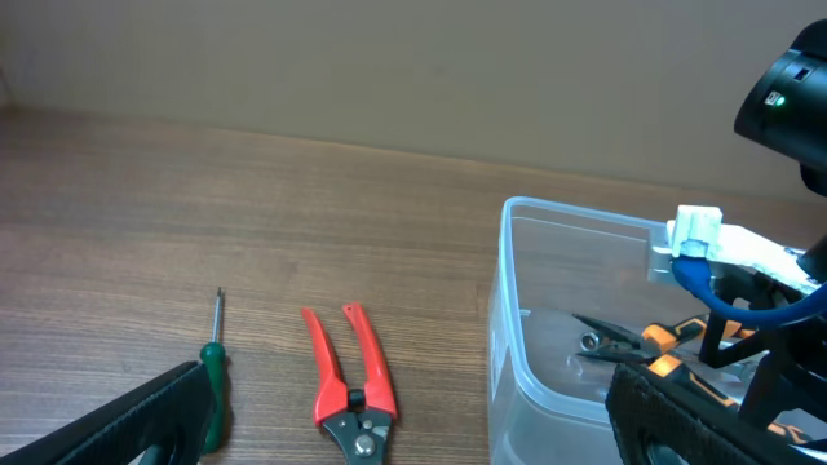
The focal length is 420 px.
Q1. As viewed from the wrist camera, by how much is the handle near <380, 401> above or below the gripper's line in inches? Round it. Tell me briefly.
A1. Looks like 5 inches down.

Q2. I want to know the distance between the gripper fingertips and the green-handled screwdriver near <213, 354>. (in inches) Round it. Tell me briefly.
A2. About 9 inches.

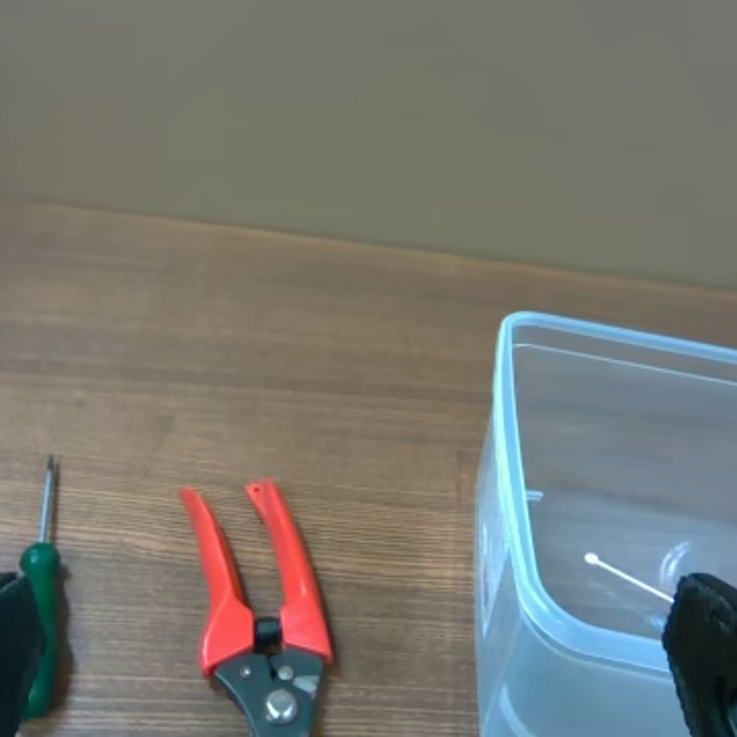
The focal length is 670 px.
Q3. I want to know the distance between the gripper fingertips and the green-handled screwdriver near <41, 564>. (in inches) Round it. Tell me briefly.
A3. About 9 inches.

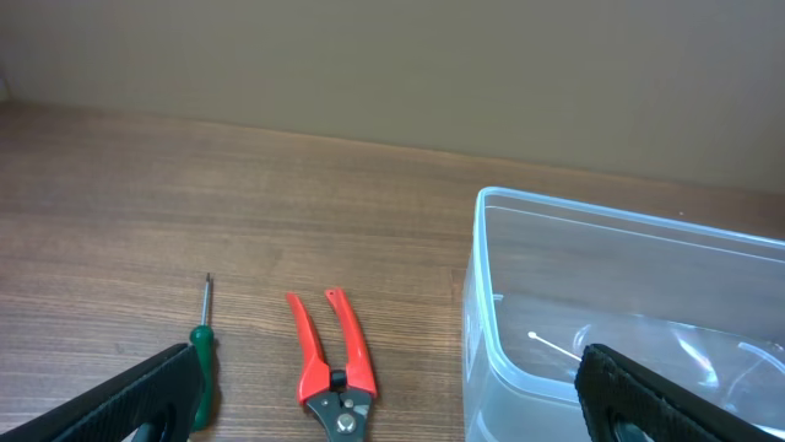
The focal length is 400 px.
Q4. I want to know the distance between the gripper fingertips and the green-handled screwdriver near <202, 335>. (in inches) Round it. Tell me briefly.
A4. About 9 inches.

